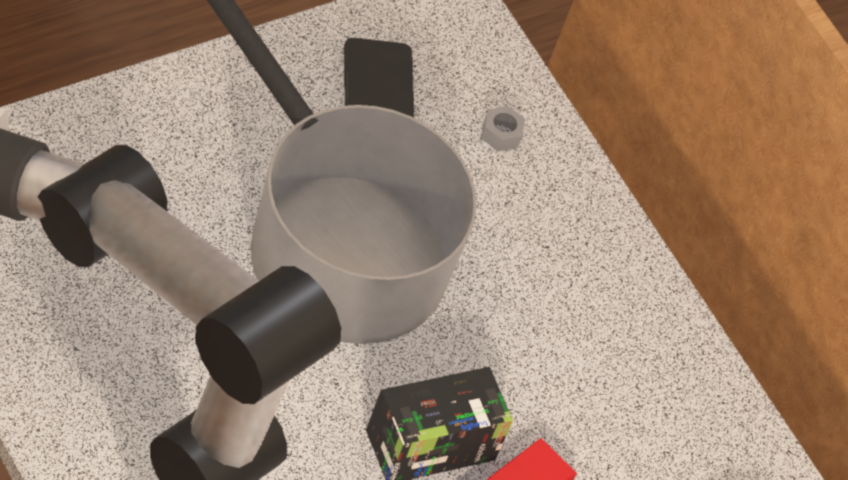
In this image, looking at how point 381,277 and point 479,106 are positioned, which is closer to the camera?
point 381,277

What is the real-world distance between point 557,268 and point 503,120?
0.176 meters

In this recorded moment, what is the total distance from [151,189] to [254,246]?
0.753 feet

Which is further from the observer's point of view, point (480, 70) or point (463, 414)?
point (480, 70)

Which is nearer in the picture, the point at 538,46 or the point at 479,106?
the point at 479,106

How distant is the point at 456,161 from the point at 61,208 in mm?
421

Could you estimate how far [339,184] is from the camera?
3265 millimetres

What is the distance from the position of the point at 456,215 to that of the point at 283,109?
195 mm

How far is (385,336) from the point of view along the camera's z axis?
10.393ft

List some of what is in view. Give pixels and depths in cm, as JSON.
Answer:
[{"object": "box", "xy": [438, 424], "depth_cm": 304.6}]

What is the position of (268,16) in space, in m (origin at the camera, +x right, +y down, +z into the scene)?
(-0.201, -0.289, 4.314)

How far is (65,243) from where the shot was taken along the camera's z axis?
297.8cm

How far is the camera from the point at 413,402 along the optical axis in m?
3.054

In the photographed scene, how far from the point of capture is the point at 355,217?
3.247 metres

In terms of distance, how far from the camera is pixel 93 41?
4232mm

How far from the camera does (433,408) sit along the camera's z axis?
3055mm

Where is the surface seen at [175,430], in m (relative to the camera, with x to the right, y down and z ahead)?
(-0.209, 0.160, 2.805)

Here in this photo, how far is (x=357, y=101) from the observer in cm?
332.3
